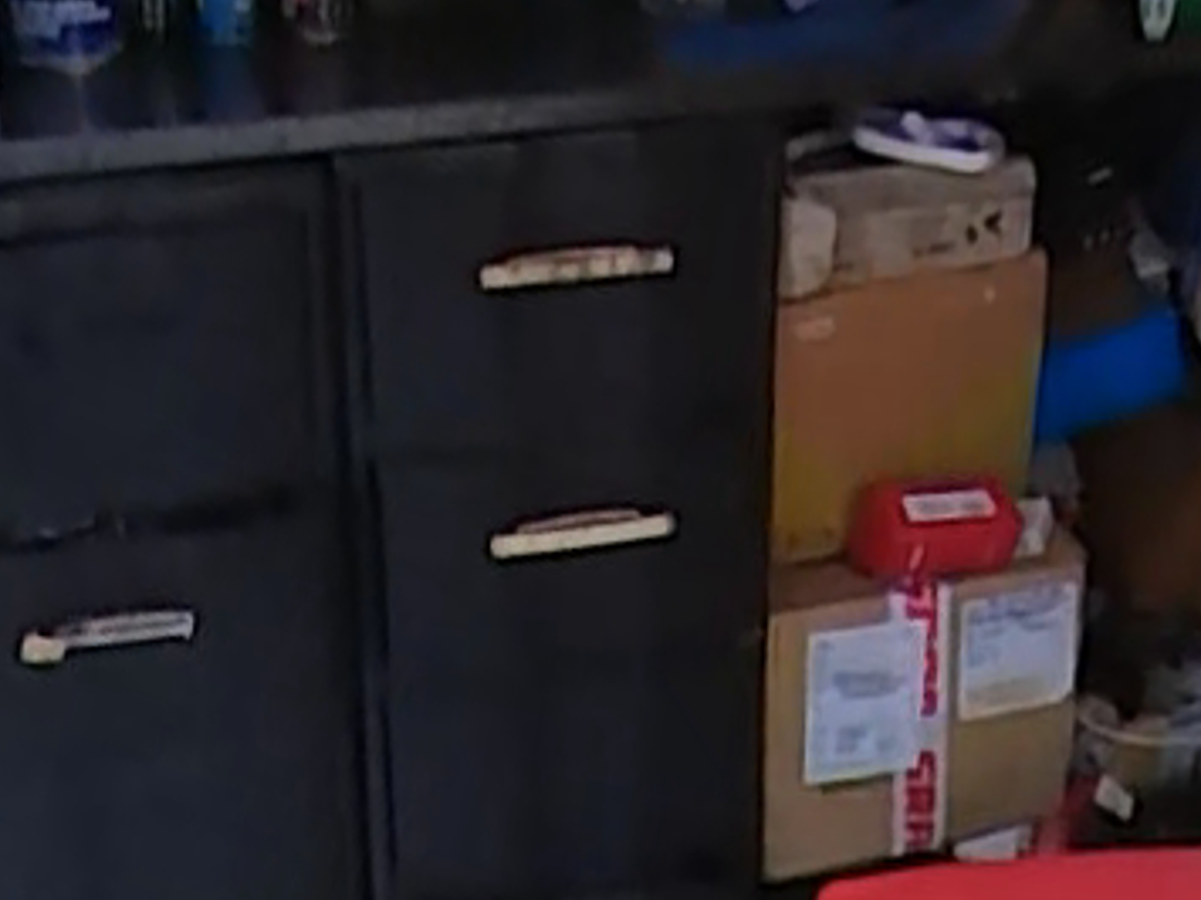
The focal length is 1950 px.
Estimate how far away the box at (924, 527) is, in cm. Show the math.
Edges: (847, 534), (1023, 534)
True size ≈ 14.2 cm
Size in pixels = 1023 − 847 = 176 px
Distance from the camera = focal length × true size / size in pixels = 1950 × 14.2 / 176 = 157.3 cm
